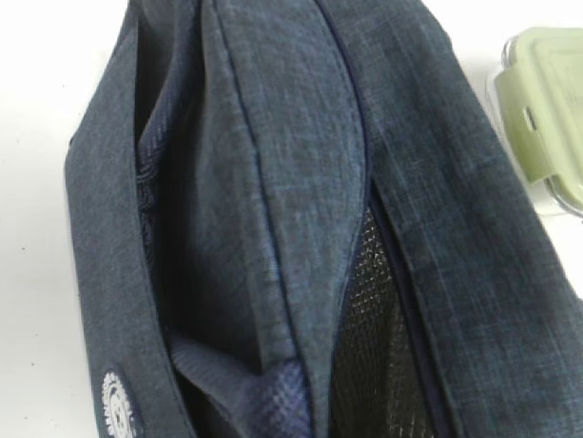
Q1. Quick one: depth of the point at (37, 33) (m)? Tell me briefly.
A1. 0.362 metres, roughly.

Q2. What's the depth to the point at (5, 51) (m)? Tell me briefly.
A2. About 0.349 metres from the camera.

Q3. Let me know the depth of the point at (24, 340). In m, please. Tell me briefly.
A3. Looks like 0.283 metres.

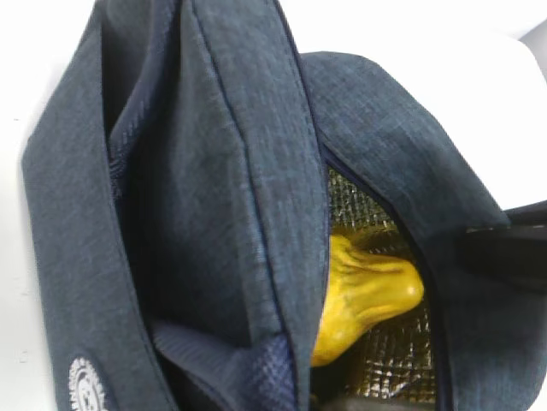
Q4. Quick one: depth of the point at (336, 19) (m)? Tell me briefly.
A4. 0.567 metres, roughly.

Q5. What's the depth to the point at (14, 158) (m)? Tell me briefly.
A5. About 0.309 metres from the camera.

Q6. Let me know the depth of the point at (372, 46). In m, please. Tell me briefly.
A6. Looks like 0.579 metres.

